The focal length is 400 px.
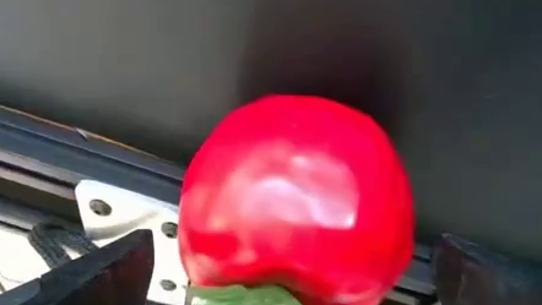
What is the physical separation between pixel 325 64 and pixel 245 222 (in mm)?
55

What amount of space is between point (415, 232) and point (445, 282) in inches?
2.71

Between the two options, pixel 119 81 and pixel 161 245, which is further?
pixel 161 245

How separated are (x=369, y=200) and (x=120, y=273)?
0.060m

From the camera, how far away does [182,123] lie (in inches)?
5.89

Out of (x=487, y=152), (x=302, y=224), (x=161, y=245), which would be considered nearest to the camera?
(x=302, y=224)

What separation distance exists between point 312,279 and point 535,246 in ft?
0.383

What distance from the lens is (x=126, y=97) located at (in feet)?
0.478

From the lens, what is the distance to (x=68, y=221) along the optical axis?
7.71 inches

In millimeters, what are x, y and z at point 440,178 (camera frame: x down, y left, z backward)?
(9, -61, -145)

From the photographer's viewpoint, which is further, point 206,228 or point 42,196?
point 42,196

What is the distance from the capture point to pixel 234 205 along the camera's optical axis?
0.096 m

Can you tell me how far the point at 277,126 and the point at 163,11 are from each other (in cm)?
5.2

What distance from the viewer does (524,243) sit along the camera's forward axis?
0.528 ft

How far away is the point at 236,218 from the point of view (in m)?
0.096

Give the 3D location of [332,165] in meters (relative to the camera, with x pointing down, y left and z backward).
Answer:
(0.003, -0.015, -0.096)

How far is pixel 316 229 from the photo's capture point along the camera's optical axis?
0.093m

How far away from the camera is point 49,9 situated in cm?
12.6

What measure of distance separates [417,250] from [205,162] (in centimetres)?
10.9

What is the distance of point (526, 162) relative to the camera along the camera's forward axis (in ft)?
0.435

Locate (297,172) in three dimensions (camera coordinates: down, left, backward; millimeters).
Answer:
(5, -6, -95)

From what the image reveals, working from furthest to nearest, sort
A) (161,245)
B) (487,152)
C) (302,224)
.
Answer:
(161,245) → (487,152) → (302,224)
